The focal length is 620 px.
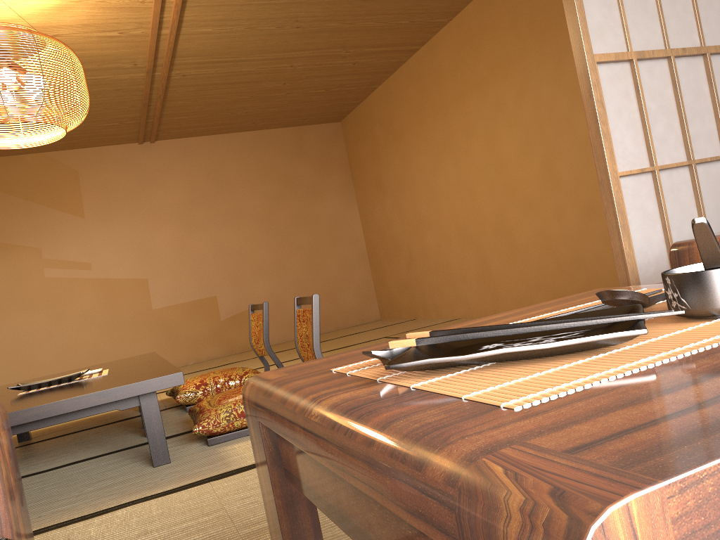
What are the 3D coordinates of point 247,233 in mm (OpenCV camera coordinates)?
(-1295, -570, 7198)

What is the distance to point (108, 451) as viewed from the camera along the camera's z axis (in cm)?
300

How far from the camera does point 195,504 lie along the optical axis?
191 cm

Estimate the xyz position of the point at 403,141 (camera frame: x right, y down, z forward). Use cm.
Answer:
(44, -142, 630)

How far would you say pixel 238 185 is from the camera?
719 centimetres

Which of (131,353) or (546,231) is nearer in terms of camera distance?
(546,231)

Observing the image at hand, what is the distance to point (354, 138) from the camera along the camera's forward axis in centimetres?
740

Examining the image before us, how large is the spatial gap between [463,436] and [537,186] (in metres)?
4.50

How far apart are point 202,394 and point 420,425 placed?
11.6 feet

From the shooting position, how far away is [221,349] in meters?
7.00

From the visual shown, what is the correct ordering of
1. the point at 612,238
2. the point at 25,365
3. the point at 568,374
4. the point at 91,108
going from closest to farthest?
the point at 568,374 < the point at 612,238 < the point at 91,108 < the point at 25,365

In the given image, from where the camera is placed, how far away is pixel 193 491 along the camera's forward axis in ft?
6.71

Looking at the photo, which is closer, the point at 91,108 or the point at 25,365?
the point at 91,108

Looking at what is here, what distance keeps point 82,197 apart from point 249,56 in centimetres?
272

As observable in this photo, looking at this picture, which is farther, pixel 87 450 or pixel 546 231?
pixel 546 231

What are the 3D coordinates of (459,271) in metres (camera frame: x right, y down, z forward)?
(0.92, -0.11, 5.78)

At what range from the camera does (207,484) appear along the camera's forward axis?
6.86 ft

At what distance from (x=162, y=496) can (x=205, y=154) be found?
18.3 ft

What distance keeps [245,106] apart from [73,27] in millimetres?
2435

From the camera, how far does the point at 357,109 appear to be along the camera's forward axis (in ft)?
23.5

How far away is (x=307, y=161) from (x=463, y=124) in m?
2.71

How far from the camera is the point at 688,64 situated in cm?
323

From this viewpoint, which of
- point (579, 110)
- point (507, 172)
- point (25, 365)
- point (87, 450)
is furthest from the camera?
point (25, 365)
